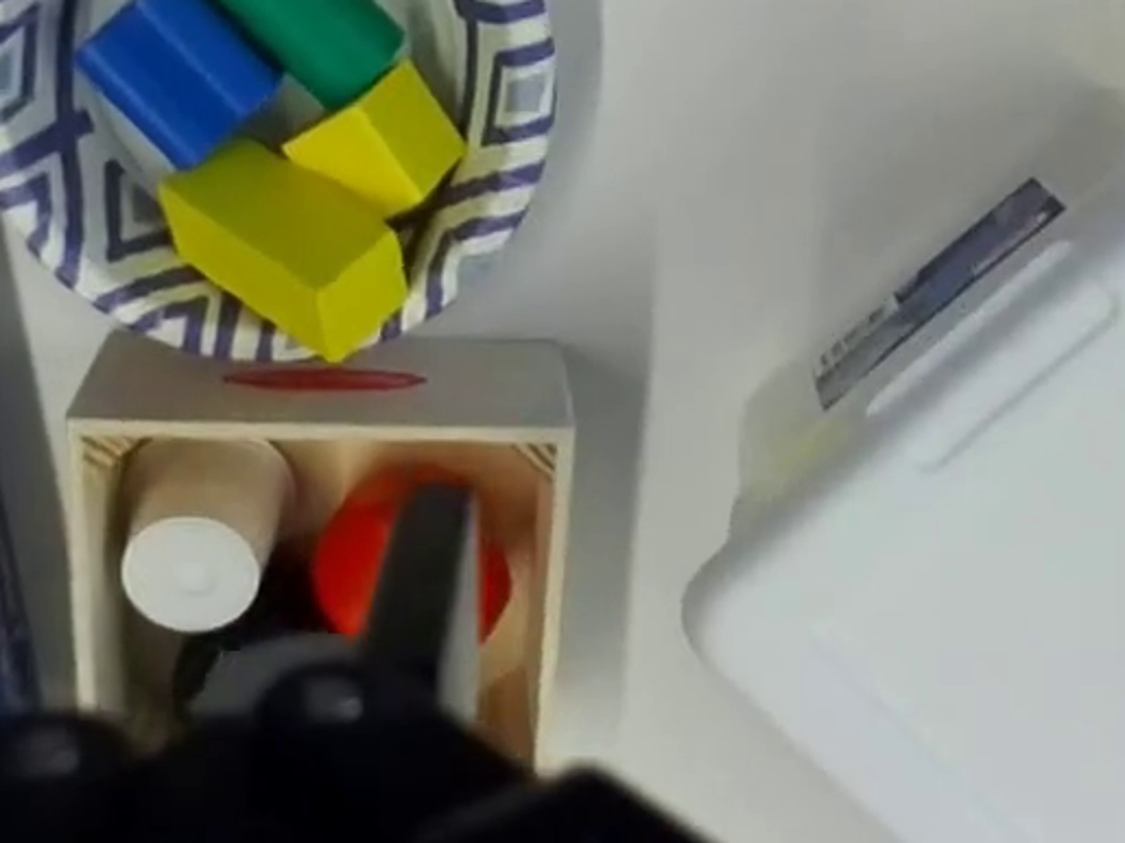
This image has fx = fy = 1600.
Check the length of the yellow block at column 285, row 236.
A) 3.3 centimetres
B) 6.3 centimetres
B)
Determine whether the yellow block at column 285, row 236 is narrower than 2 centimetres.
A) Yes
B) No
B)
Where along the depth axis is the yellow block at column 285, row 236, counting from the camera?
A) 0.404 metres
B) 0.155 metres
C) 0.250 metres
A)
